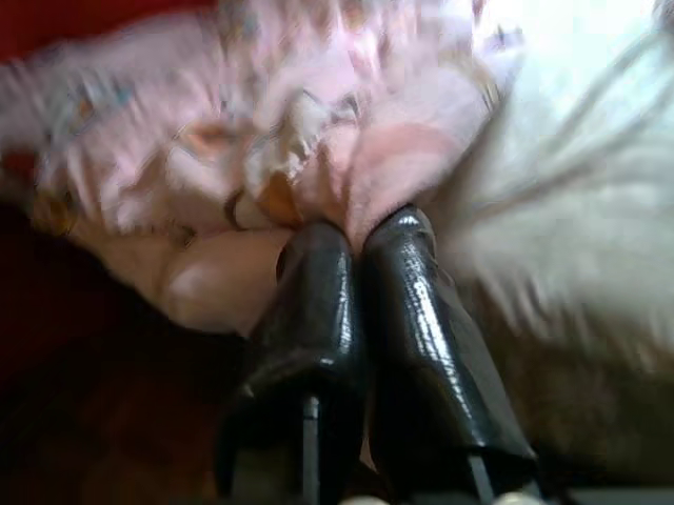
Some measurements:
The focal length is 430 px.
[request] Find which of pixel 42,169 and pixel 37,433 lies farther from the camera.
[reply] pixel 37,433
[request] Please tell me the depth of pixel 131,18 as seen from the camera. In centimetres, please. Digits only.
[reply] 86.3
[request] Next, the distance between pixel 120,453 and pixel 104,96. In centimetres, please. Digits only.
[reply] 69.7
